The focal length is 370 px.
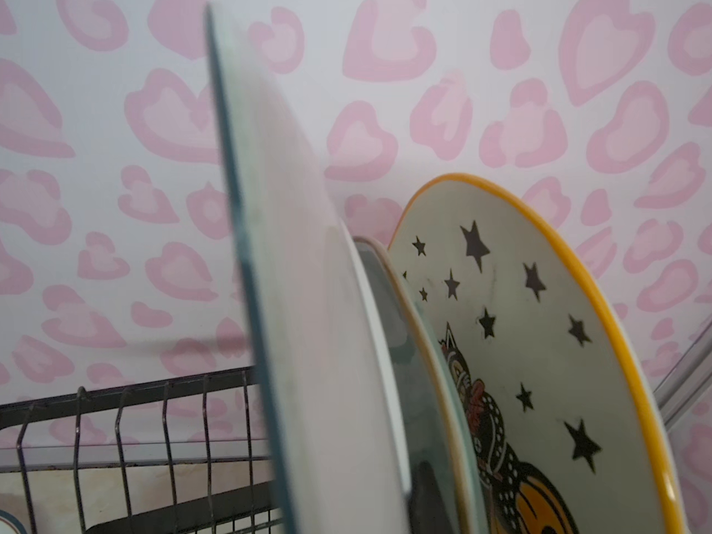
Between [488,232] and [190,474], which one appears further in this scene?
[190,474]

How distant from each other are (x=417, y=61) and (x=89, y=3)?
0.218m

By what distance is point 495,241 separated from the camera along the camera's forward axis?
0.473 feet

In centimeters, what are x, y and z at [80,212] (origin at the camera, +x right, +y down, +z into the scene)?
(-22.7, -4.2, 33.0)

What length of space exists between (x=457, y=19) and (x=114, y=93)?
0.825 ft

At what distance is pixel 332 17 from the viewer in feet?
0.864

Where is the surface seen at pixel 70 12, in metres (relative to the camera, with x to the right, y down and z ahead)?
(-0.182, -0.153, 0.260)

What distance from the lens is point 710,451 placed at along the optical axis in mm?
454

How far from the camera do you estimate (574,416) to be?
113 millimetres

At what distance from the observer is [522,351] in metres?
0.138

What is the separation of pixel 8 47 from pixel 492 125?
345 mm

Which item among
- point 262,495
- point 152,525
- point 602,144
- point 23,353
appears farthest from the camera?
point 23,353

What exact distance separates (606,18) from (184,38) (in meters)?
0.303

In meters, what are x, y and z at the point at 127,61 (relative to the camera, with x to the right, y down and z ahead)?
(-0.156, -0.133, 0.275)

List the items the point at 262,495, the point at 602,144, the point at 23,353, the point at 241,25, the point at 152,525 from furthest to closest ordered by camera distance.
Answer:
the point at 23,353 > the point at 262,495 > the point at 602,144 > the point at 241,25 > the point at 152,525

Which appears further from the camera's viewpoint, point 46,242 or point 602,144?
point 46,242

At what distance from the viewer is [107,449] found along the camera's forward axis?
19.08 inches

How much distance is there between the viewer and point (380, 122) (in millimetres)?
299

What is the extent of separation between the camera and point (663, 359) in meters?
0.469

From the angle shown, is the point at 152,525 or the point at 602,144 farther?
the point at 602,144

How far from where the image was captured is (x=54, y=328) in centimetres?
39.3

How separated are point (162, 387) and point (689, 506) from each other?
2.261ft

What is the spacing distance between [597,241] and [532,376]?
30.2 centimetres
